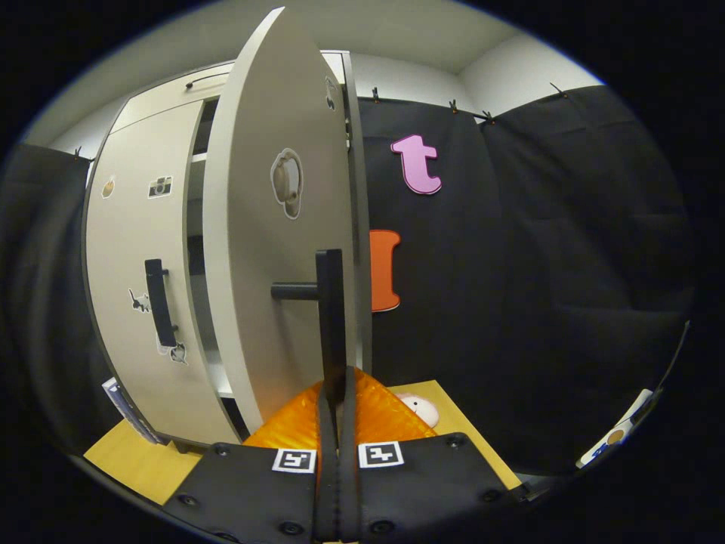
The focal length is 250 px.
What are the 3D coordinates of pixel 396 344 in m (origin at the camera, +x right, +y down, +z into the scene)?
(0.076, 0.174, 0.490)

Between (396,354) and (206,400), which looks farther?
(396,354)

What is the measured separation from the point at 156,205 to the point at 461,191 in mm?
561

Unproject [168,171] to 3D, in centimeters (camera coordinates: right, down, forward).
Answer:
(-15.0, -9.3, 13.0)

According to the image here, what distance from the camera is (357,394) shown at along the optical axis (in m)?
0.105

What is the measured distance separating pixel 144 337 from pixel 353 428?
19.8 cm

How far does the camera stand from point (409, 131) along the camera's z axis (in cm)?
47.5

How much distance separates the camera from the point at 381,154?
0.460m

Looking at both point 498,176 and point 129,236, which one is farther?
point 498,176

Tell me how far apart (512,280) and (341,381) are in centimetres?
58.0

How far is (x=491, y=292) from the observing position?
0.526 metres

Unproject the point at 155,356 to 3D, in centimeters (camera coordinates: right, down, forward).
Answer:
(-18.1, 8.6, 14.4)

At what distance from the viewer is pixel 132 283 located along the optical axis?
0.133m

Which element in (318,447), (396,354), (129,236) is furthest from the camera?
(396,354)

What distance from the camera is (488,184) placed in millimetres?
518

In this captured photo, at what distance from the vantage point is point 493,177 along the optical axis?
0.520 metres

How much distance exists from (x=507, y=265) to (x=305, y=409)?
1.958ft

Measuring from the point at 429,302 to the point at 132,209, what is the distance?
0.515 meters

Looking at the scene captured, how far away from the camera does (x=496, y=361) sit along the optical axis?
1.767 ft

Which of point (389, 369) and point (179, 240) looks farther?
point (389, 369)

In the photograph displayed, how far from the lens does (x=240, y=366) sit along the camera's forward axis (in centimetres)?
9.0

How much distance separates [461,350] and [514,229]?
0.366m

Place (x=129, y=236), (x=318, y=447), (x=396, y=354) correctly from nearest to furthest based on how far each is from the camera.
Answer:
(x=318, y=447), (x=129, y=236), (x=396, y=354)
